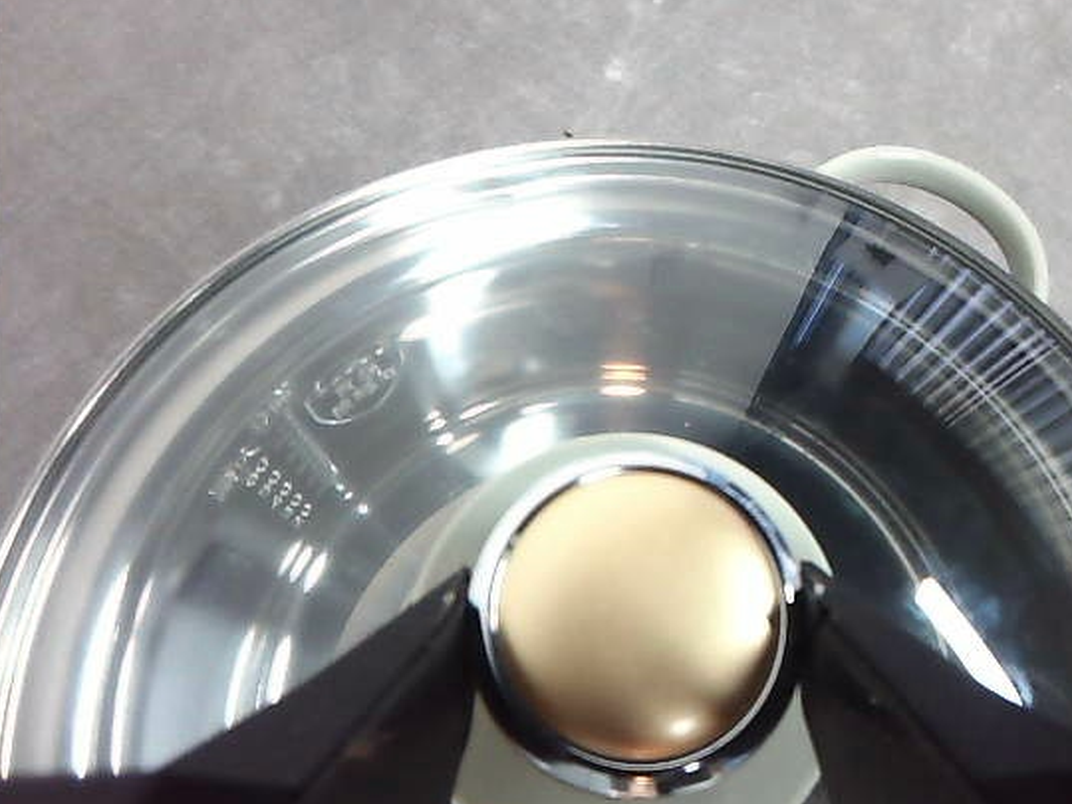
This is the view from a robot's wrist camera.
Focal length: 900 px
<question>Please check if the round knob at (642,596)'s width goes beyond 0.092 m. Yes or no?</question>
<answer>No.</answer>
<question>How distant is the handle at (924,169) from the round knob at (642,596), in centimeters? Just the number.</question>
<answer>16.6</answer>
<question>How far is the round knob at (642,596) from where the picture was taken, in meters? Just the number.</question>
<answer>0.122</answer>
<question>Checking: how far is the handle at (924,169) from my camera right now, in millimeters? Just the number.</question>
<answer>240</answer>
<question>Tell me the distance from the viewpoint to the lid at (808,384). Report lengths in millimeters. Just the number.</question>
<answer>234</answer>
